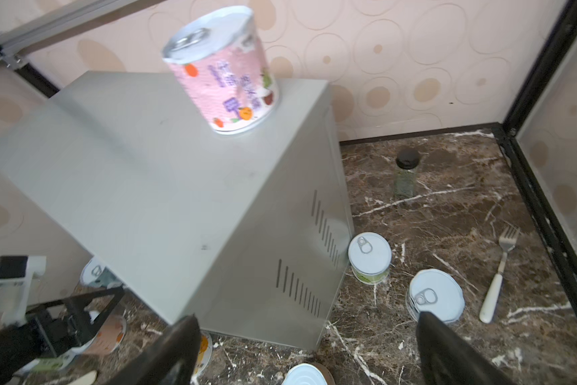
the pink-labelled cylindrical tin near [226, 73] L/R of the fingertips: Left.
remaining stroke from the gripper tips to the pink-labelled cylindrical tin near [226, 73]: 0.120 meters.
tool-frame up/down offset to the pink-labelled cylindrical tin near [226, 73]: Up: 0.089 meters.
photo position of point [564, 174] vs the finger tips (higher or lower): Higher.
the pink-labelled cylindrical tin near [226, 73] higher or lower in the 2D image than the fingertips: Higher.
